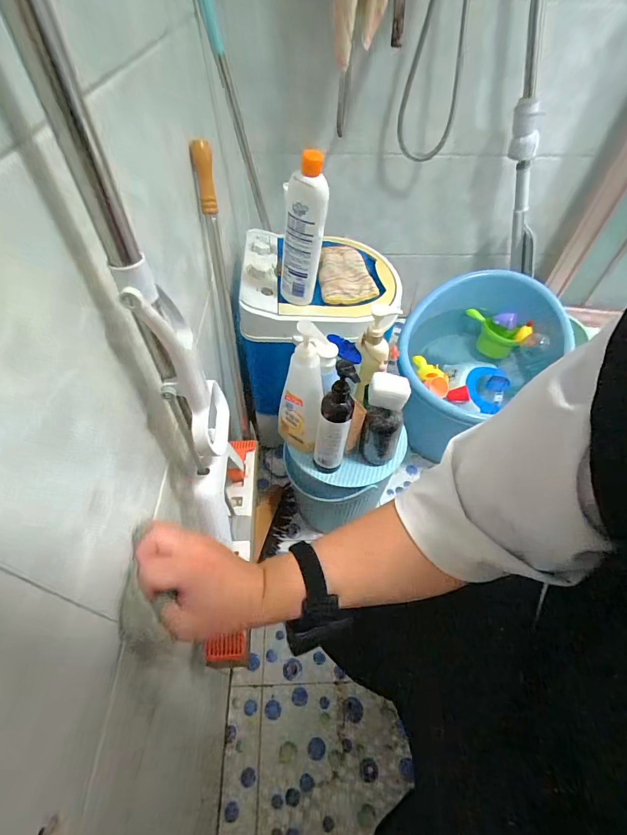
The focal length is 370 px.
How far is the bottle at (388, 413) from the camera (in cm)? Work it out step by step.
Endpoints: (392, 373), (372, 465)
Physical span ≈ 17.2 cm
Apparent span = √((392 − 372)² + (465 − 373)²) = 94 px
Distance = focal length × physical span / apparent span = 370 × 17.2 / 94 = 67.7 cm
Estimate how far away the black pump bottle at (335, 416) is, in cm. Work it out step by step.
Endpoints: (345, 360), (326, 472)
Physical span ≈ 19.6 cm
Apparent span = √((345 − 326)² + (472 − 360)²) = 114 px
Distance = focal length × physical span / apparent span = 370 × 19.6 / 114 = 63.6 cm
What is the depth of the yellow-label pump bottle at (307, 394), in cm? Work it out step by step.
Endpoints: (320, 331), (295, 448)
Physical span ≈ 22.0 cm
Apparent span = √((320 − 295)² + (448 − 331)²) = 120 px
Distance = focal length × physical span / apparent span = 370 × 22.0 / 120 = 67.8 cm
